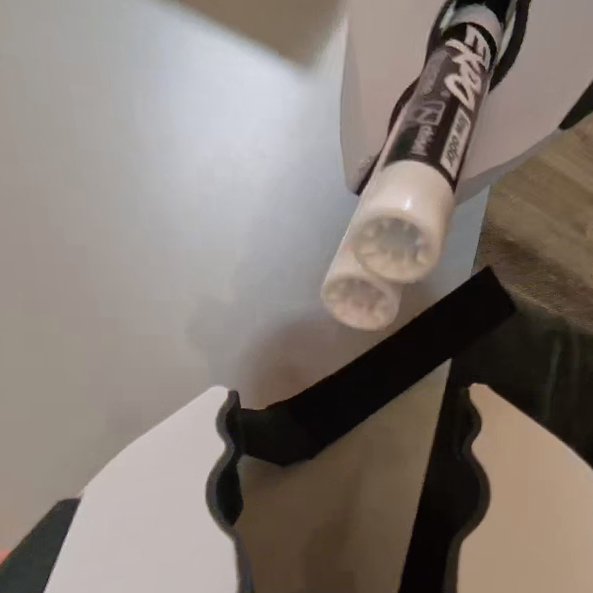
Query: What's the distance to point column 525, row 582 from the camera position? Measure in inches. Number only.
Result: 2.6
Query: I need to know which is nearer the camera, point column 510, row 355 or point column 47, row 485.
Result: point column 47, row 485
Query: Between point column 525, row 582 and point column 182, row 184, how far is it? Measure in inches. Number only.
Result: 7.8
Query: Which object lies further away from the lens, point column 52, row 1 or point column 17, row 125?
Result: point column 52, row 1
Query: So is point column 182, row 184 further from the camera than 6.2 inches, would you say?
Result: Yes
